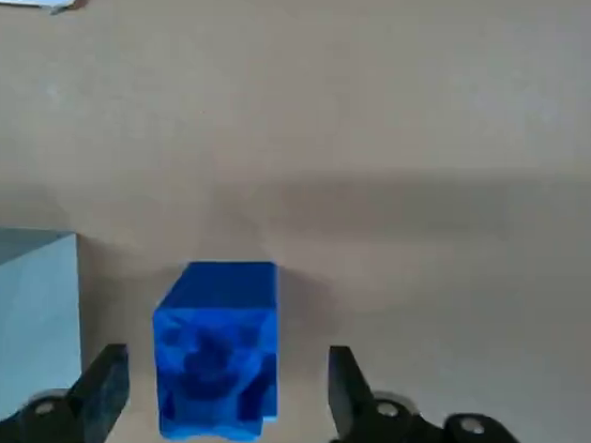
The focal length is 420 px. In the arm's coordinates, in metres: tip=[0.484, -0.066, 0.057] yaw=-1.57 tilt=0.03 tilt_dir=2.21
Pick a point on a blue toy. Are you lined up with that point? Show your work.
Blue toy: at (215, 348)
Where the gripper would land: (230, 357)
Error right in the picture ≈ -0.004 m
Error up in the picture ≈ 0.009 m
Picture right, in the arm's axes = (cos(yaw), sin(yaw)) = (cos(-1.57), sin(-1.57)) = (0.001, -1.000)
Picture up, in the arm's axes = (-sin(yaw), cos(yaw)) = (1.000, 0.001)
Move = error right · picture right + error up · picture up = -0.004 · (0.001, -1.000) + 0.009 · (1.000, 0.001) = (0.009, 0.004) m
Goal = tip + move = (0.484, -0.066) + (0.009, 0.004) = (0.493, -0.062) m
Distance to move = √(0.009² + 0.004²) = 0.010 m
Lined up (within 0.02 m)? 0.010 < 0.02, so yes
